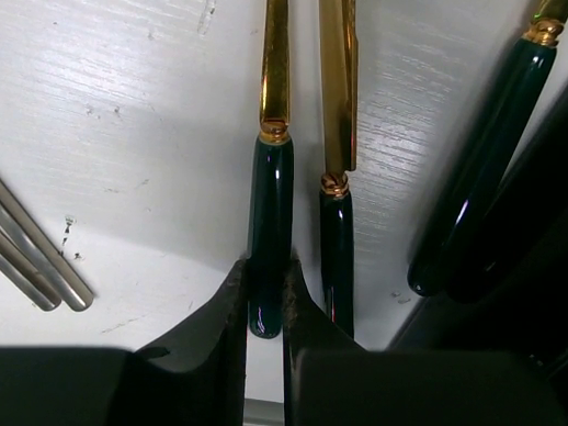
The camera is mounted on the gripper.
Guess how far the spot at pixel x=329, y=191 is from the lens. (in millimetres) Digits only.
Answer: 125
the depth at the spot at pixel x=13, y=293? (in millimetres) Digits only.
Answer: 155
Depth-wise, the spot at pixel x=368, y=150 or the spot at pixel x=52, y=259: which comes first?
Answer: spot at pixel x=368, y=150
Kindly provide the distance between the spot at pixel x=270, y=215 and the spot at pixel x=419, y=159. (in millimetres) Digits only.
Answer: 46
